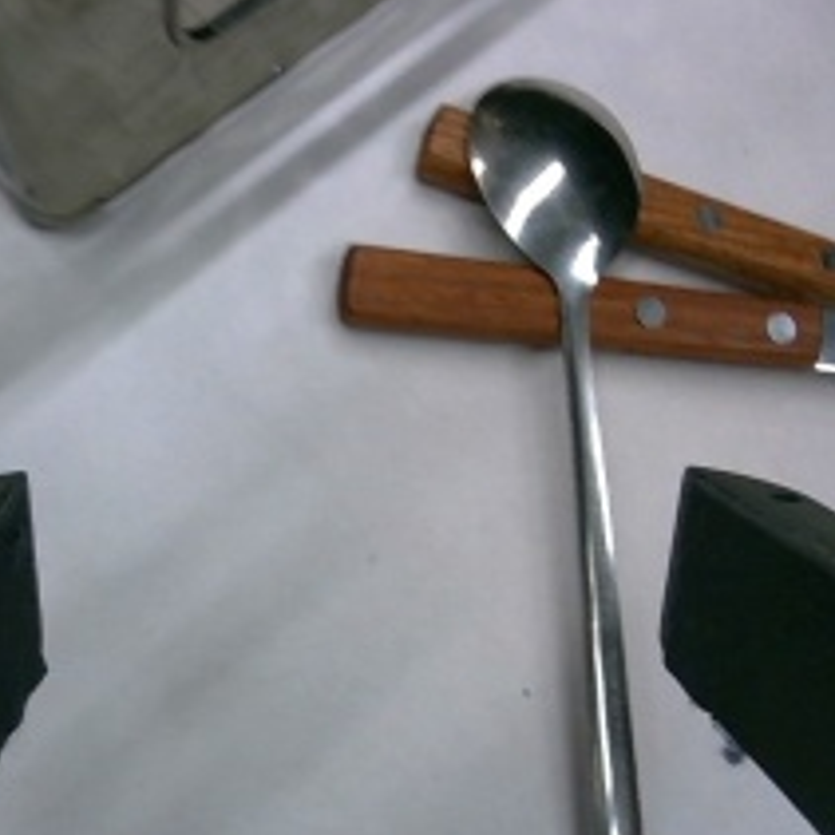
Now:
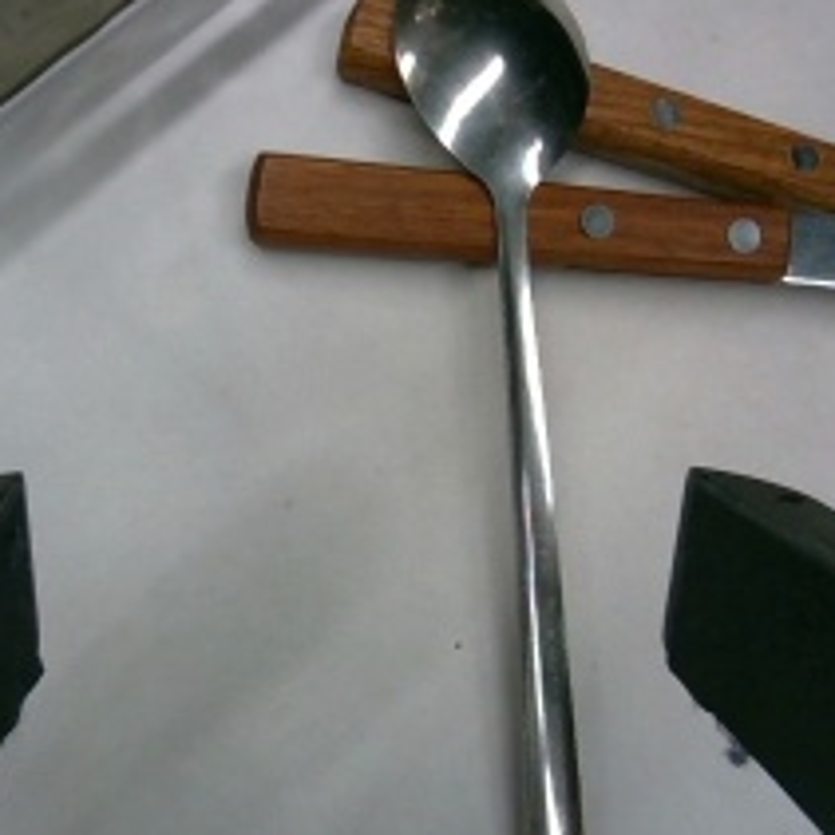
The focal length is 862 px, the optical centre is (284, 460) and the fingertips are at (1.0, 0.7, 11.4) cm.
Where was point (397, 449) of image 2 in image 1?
[469, 511]
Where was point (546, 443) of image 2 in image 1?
[608, 509]
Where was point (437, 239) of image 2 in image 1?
[506, 324]
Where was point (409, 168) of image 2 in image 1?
[483, 261]
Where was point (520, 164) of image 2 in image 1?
[581, 260]
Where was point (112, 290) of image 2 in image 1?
[214, 362]
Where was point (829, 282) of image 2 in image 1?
out of view
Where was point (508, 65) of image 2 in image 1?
[568, 173]
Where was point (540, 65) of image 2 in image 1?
[599, 174]
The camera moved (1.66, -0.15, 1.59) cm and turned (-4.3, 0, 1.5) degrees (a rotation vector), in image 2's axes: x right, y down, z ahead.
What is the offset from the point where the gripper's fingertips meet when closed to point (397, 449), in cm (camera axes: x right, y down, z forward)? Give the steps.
In image 1: (469, 511)
Lens distortion: small
With the camera's turn undone = (469, 511) rotated by (4.3, 0, -1.5) degrees = (469, 441)
Disparity in x = 469 - 397 = 72 px
Pixels from centre = 469 - 284 = 185 px
Depth = (focal length * move right - pixels from centre * move ahead) / disparity = (862 * 1.66 - 185 * 1.59) / 72 = (1430.92 - 294.15) / 72 = 1136.77 / 72 = 15.8 cm
Right of the camera = (x - centre x) * depth / focal length = (397 - 284) * 15.8 / 862 = 2.1 cm
Down from the camera = (y - centre y) * depth / focal length = (449 - 460) * 15.8 / 862 = -0.2 cm
From the fingertips = (right, down, depth) - fingertips = (2.1, -0.2, 15.8) - (1.0, 0.7, 11.4) = (1.1, -0.9, 4.4) cm
Between the fingers? no
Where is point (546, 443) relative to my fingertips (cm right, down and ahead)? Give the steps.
In image 1: (608, 509)
Lens distortion: small
With the camera's turn undone = (608, 509) rotated by (4.3, 0, -1.5) degrees = (608, 436)
Disparity in x = 608 - 546 = 62 px
Pixels from centre = 608 - 284 = 324 px
Depth = (focal length * move right - pixels from centre * move ahead) / disparity = (862 * 1.66 - 324 * 1.59) / 62 = (1430.92 - 515.16) / 62 = 915.76 / 62 = 14.8 cm
Right of the camera = (x - centre x) * depth / focal length = (546 - 284) * 14.8 / 862 = 4.5 cm
Down from the camera = (y - centre y) * depth / focal length = (443 - 460) * 14.8 / 862 = -0.3 cm
From the fingertips = (right, down, depth) - fingertips = (4.5, -0.3, 14.8) - (1.0, 0.7, 11.4) = (3.5, -1.0, 3.4) cm
Between the fingers? no
